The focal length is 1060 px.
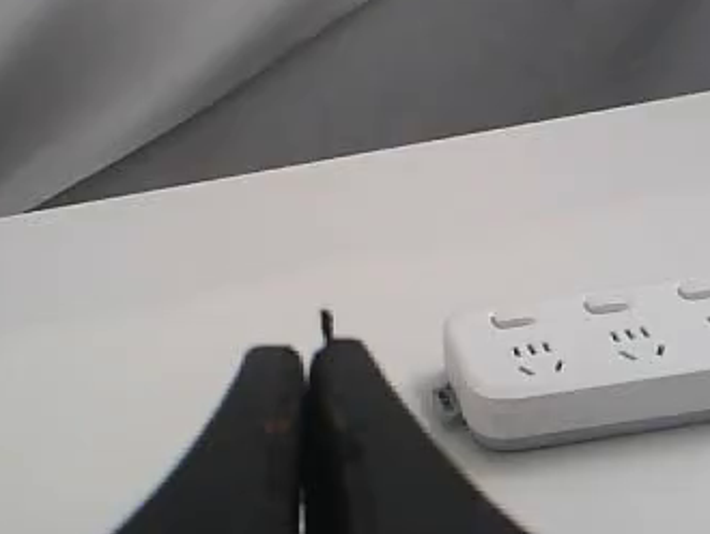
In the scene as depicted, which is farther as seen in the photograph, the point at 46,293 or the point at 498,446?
the point at 46,293

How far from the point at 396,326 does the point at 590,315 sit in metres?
0.107

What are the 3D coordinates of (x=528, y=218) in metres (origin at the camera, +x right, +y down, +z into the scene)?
(0.098, -0.028, 0.607)

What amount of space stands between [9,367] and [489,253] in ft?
0.839

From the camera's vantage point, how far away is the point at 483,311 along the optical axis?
451 millimetres

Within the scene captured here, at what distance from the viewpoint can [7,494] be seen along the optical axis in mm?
442

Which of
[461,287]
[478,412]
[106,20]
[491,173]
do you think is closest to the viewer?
[478,412]

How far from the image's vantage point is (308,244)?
0.605m

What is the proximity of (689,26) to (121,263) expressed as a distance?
0.713 m

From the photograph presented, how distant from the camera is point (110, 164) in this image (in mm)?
962

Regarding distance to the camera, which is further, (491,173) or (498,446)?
(491,173)

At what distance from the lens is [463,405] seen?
43.3 cm

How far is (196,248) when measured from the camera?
2.021ft

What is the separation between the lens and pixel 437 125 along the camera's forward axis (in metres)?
1.051

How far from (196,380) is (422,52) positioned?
0.587 meters

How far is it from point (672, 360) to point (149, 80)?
0.627 meters

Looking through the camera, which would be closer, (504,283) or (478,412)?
(478,412)

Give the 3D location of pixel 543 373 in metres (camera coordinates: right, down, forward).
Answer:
(0.072, 0.041, 0.419)

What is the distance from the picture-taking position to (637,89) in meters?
1.098

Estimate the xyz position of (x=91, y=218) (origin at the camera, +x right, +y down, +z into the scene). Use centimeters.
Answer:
(-16.8, -3.1, 66.5)

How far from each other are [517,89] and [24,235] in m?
0.571

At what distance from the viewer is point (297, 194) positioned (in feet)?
2.187

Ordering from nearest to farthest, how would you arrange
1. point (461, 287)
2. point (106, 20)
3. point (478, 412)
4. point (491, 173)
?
point (478, 412) → point (461, 287) → point (491, 173) → point (106, 20)
